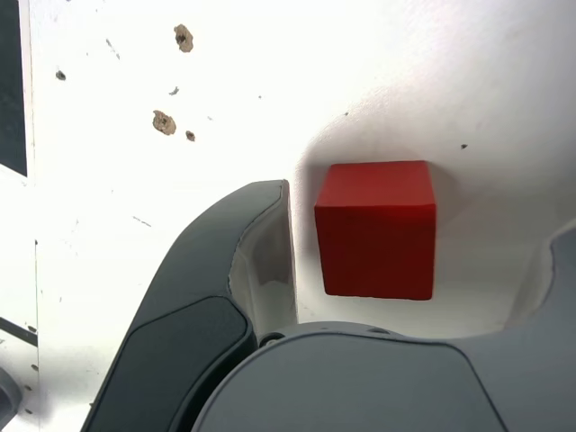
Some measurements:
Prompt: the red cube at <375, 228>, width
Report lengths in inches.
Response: 1.5

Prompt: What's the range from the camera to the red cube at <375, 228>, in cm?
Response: 11.8

